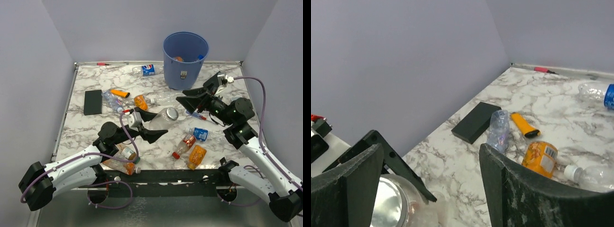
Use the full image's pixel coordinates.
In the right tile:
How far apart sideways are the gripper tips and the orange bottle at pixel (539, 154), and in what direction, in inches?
8.9 inches to the right.
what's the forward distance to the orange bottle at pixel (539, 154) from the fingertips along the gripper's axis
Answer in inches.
6.4 inches.
